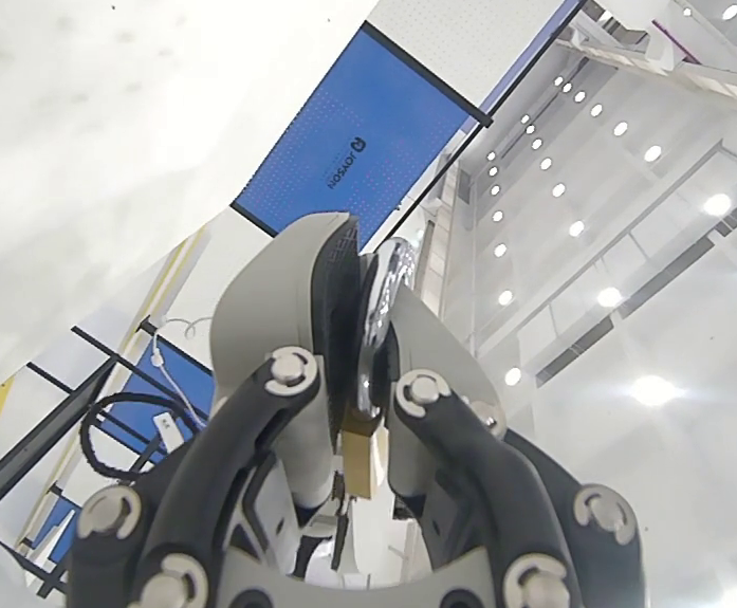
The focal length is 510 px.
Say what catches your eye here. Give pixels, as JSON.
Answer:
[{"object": "padlock", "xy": [358, 460]}]

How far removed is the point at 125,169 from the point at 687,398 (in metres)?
8.08

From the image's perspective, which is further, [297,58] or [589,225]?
[589,225]

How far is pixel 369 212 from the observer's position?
331.0cm

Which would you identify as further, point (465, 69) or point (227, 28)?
point (465, 69)

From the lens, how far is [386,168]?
3.11m

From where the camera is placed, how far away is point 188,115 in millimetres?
265

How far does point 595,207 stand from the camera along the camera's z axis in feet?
32.34

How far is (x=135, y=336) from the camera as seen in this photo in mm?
4509

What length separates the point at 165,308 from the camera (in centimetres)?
448.0

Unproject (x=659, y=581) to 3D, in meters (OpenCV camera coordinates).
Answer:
(3.527, 3.367, 6.206)

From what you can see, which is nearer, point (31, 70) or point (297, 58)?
point (31, 70)

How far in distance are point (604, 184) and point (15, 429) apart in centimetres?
1023.6

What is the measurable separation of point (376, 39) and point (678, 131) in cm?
872.4

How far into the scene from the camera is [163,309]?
14.684 ft

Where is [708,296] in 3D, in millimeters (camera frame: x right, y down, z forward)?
(4914, -98, 7190)

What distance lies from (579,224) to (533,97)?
14.174 ft

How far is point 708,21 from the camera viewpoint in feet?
27.33
